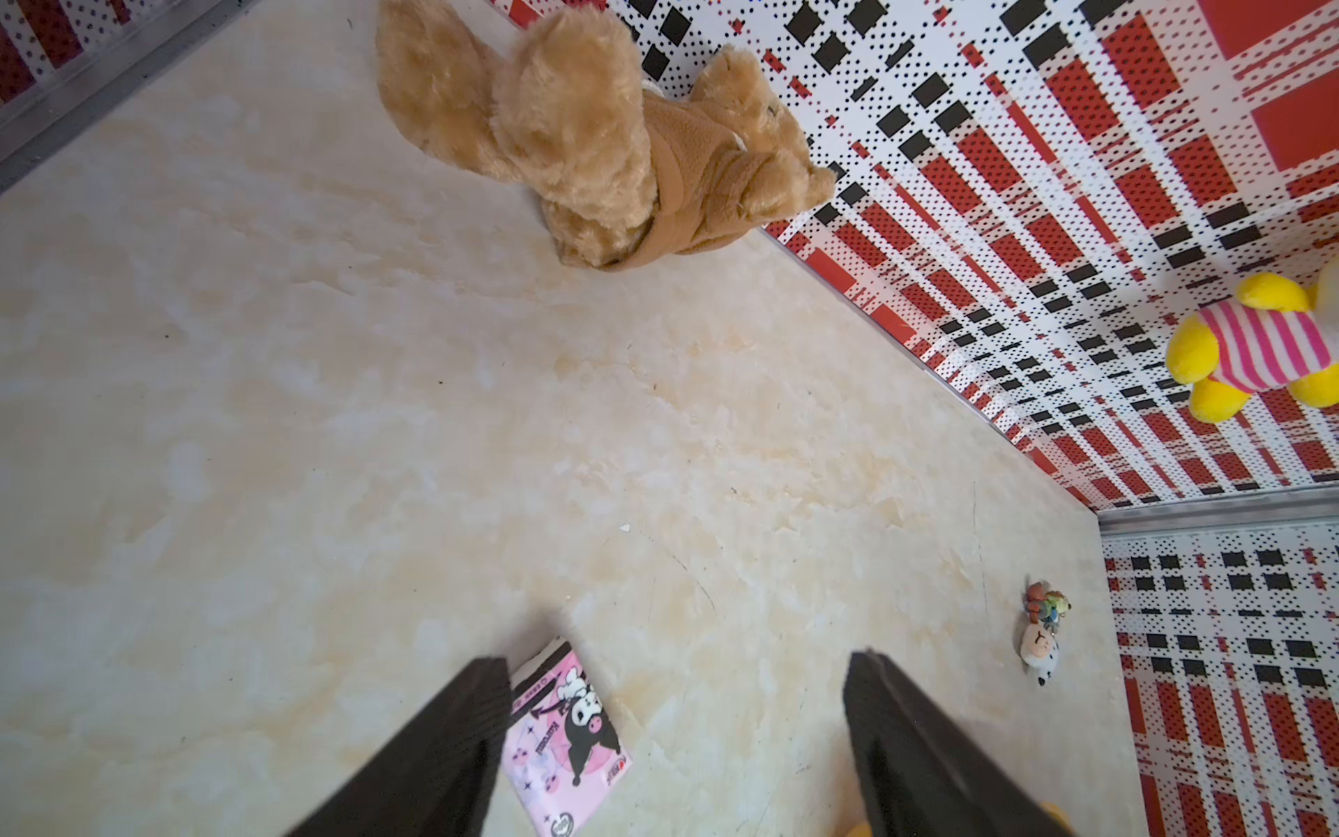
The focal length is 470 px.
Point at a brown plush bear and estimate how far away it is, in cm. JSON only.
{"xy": [653, 176], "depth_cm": 27.3}
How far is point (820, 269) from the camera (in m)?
0.569
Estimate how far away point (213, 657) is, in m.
0.198
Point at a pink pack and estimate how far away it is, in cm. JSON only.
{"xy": [565, 759], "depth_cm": 23.5}
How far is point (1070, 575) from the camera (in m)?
0.669
